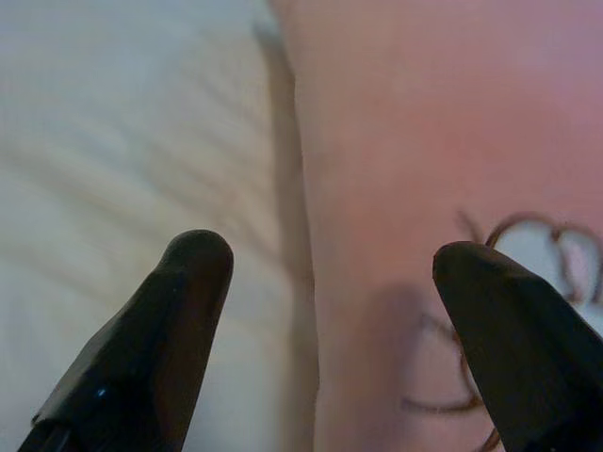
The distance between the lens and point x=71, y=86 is 10.2 inches.
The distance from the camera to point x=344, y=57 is 8.1 inches.
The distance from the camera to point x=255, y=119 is 11.9 inches.
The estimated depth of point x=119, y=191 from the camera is 9.2 inches.
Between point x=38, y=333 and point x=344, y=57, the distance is 8.0 inches.
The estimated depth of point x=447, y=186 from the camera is 6.0 inches.
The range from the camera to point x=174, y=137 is 10.7 inches.
